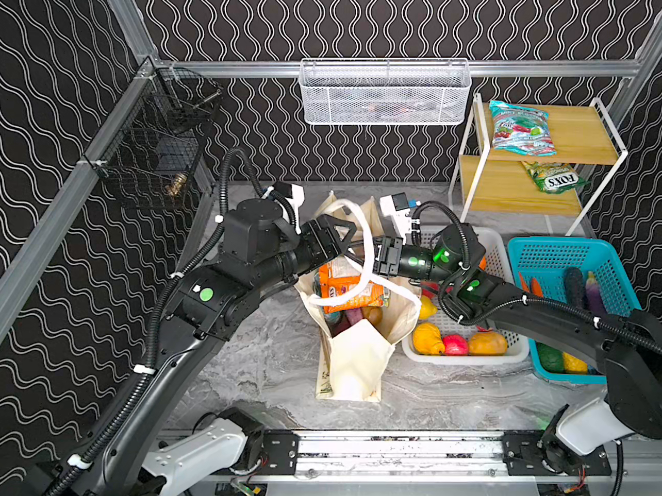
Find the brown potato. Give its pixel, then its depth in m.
(374, 313), 0.856 m
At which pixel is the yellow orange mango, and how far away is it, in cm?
(480, 343), 84.3 cm
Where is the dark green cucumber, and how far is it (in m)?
(574, 275), 0.976 m
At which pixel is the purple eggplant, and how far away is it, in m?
(592, 287), 0.957 m
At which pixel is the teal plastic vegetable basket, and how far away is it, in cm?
(538, 265), 101.1 cm
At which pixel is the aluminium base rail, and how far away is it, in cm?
(414, 455), 77.1 cm
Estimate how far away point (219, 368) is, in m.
0.869
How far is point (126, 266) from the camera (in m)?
0.861
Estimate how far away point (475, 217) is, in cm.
114.6
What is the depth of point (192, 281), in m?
0.451
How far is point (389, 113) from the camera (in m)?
0.913
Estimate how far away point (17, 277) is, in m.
0.562
